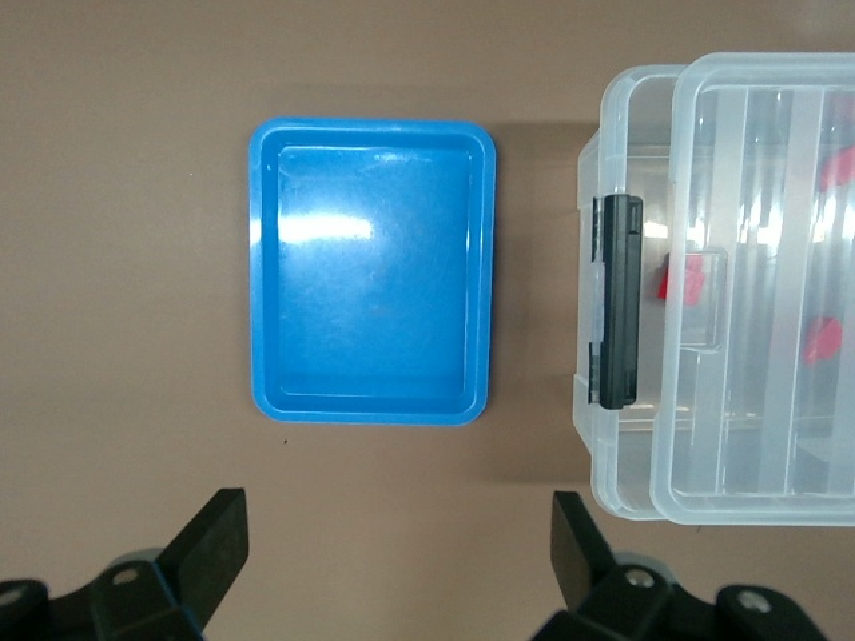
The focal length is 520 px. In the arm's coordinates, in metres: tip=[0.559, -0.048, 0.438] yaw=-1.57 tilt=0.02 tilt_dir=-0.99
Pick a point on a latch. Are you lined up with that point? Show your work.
Latch: at (616, 302)
Going straight down, the gripper lands at: (418, 349)
Error right in the picture ≈ 0.170 m
Error up in the picture ≈ 0.058 m
Picture right, in the arm's axes = (cos(yaw), sin(yaw)) = (cos(-1.57), sin(-1.57)) = (0.001, -1.000)
Picture up, in the arm's axes = (-sin(yaw), cos(yaw)) = (1.000, 0.001)
Move = error right × picture right + error up × picture up = 0.170 × (0.001, -1.000) + 0.058 × (1.000, 0.001) = (0.058, -0.170) m
Target = tip + move = (0.559, -0.048) + (0.058, -0.170) = (0.617, -0.218) m
Length of the move = √(0.058² + (-0.170)²) = 0.180 m
Lined up (within 0.02 m)? 0.180 ≥ 0.02, so no
